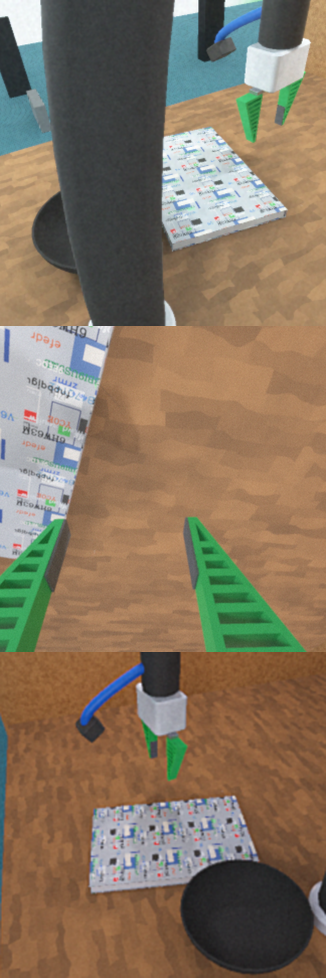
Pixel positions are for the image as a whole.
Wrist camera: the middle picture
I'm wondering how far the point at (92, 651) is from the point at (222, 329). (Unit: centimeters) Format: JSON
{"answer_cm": 47.0}
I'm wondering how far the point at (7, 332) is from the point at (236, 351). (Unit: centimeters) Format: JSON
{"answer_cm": 12.5}
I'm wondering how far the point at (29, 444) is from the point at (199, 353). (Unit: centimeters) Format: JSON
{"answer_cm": 12.0}
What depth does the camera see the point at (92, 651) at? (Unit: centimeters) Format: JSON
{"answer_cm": 40.3}
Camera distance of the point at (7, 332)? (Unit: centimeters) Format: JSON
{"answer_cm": 11.3}
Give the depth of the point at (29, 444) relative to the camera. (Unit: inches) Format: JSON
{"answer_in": 6.0}
